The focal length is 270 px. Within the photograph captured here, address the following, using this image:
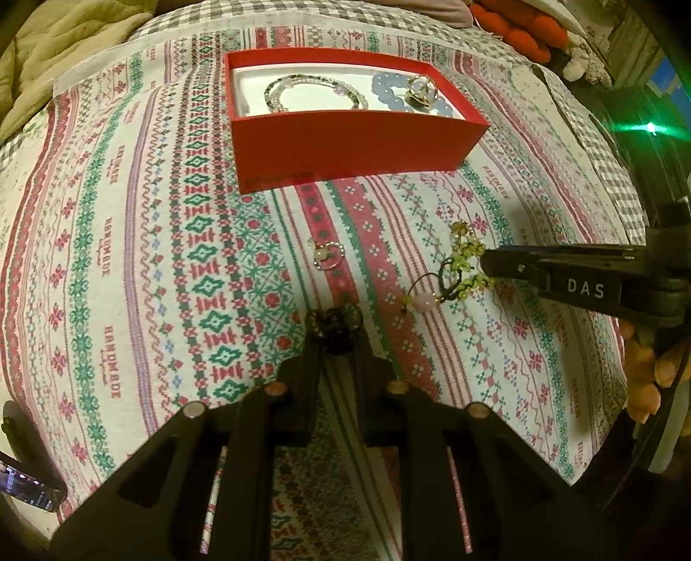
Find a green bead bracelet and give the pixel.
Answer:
(464, 253)

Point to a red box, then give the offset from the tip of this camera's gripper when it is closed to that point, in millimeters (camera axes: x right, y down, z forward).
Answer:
(358,143), offset (14, -110, 11)

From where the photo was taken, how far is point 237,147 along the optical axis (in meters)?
0.12

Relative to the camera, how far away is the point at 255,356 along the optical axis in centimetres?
11.8

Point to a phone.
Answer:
(30, 487)

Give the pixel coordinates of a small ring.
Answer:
(328, 255)

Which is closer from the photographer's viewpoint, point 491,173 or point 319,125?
point 319,125

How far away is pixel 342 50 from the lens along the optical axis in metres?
0.15

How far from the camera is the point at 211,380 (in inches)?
4.29

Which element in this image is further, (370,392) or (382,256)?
(382,256)

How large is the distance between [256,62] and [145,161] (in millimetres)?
106

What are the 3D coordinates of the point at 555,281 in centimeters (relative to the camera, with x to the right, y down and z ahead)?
(9.4, 0.4, 8.4)

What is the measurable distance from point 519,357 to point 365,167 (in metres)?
0.17

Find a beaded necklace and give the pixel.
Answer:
(302,88)

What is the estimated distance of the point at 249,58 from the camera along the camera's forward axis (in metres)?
0.14

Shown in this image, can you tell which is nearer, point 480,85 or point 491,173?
point 491,173

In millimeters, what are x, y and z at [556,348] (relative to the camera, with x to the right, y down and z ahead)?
(176, 61, 150)

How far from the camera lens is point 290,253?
5.52 inches

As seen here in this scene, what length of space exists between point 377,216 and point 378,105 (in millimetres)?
82

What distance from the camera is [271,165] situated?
13.6cm

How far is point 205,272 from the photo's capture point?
12.6 cm

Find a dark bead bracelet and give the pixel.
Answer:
(332, 322)

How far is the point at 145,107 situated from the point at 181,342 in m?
0.21
